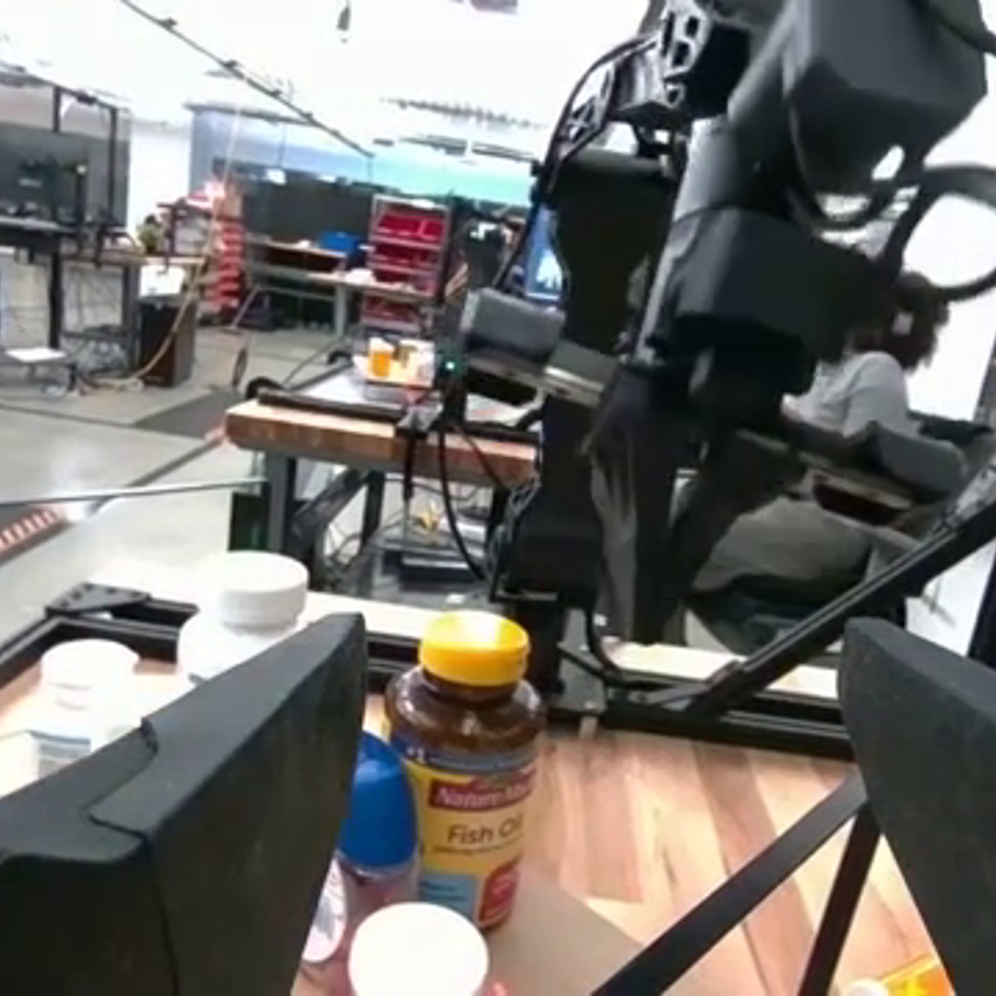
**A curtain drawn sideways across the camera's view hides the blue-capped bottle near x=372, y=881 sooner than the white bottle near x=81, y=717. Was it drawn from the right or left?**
right

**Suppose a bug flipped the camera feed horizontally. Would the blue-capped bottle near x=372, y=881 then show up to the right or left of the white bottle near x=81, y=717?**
left

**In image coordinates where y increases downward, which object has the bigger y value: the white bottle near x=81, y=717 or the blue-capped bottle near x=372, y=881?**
the blue-capped bottle

